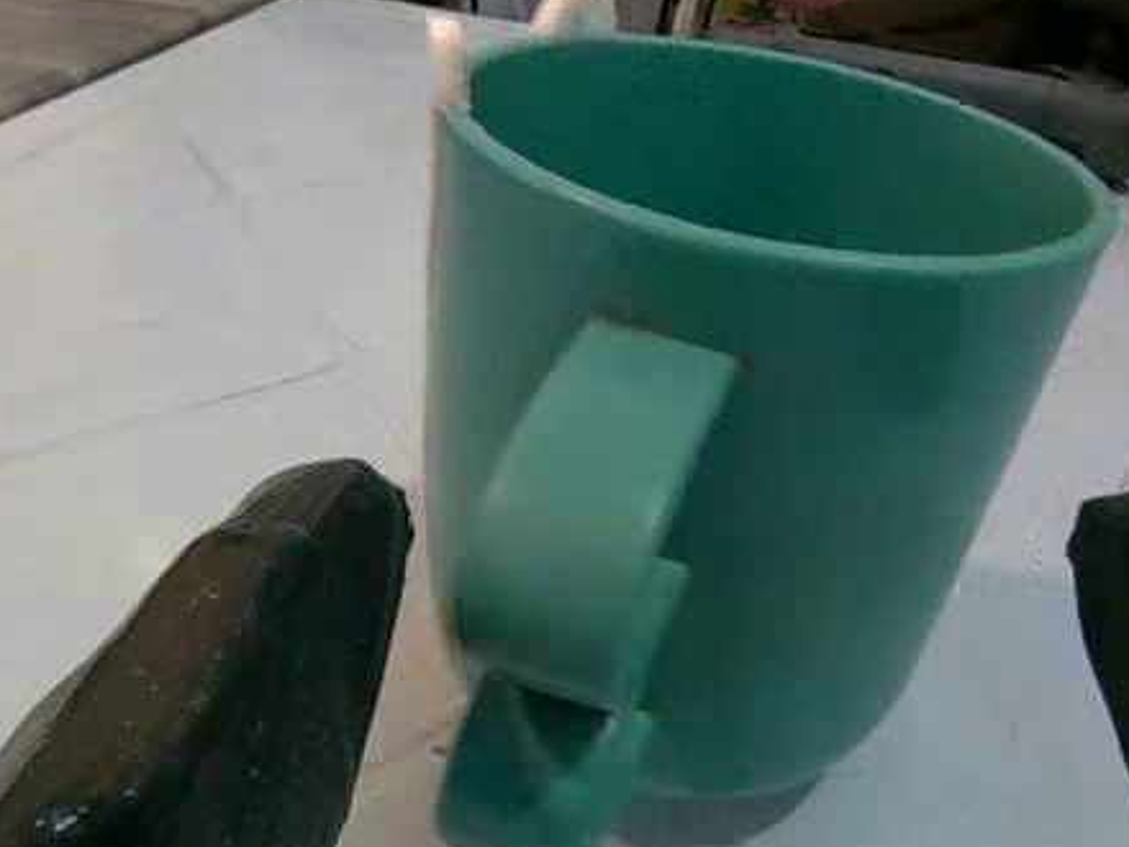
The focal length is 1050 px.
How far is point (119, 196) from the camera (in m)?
0.305
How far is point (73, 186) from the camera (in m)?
0.305
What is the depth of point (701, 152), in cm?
16.0
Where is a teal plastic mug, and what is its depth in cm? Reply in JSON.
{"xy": [753, 293], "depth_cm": 9.0}
